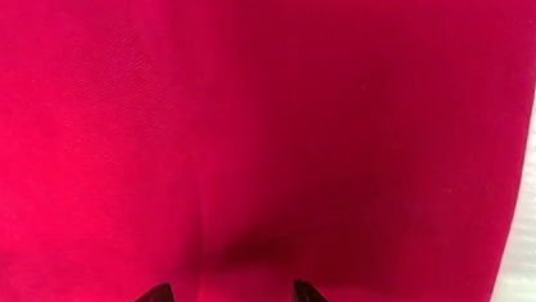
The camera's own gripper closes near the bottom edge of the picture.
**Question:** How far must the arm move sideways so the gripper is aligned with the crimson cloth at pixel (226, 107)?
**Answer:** Left 0.1 centimetres

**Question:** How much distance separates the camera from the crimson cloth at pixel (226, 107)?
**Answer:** 13.4 centimetres

